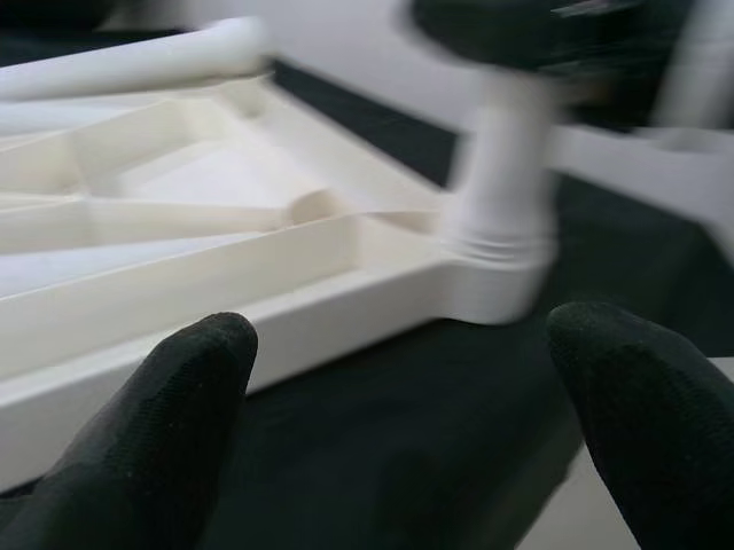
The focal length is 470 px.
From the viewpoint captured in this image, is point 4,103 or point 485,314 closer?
point 485,314

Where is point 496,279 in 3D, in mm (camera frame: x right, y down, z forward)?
(56, 3, 216)

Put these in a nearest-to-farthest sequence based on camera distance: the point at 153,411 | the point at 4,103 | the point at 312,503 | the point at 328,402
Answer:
the point at 153,411, the point at 312,503, the point at 328,402, the point at 4,103

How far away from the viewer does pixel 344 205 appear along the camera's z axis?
250 mm

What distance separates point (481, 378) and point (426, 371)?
0.97 inches

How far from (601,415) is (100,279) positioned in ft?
0.595

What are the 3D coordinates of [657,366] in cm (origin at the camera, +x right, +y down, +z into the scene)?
(4.3, 1.4, 7.1)

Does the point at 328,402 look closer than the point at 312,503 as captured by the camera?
No

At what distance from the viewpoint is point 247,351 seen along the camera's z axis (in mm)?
92

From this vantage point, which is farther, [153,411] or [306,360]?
[306,360]

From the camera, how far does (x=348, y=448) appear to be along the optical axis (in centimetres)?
17.2

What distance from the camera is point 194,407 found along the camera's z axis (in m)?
0.071

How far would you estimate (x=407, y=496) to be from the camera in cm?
16.3

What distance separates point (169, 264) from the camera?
19.7cm

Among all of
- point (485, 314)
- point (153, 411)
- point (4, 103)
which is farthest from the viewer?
point (4, 103)

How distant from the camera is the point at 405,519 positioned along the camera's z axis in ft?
0.517

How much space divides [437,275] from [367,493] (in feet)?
0.322

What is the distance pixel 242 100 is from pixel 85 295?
30.1 centimetres

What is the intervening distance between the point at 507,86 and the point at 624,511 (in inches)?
5.98

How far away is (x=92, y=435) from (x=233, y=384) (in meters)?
0.026

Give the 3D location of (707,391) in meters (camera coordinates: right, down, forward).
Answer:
(0.046, 0.017, 0.064)

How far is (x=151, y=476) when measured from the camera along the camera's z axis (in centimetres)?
6.0

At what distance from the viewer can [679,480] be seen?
0.064 meters
